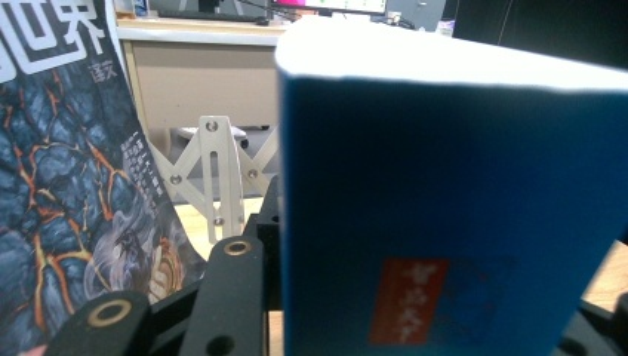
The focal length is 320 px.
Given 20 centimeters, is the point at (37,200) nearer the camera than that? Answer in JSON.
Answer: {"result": true}
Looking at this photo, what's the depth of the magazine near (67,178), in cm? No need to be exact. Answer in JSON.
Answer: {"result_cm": 16}
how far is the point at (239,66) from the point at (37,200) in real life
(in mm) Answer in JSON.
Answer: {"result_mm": 1315}
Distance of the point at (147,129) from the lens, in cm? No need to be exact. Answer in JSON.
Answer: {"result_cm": 139}
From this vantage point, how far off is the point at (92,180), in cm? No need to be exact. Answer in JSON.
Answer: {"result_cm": 18}
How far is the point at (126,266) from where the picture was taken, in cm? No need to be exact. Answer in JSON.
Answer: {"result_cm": 20}
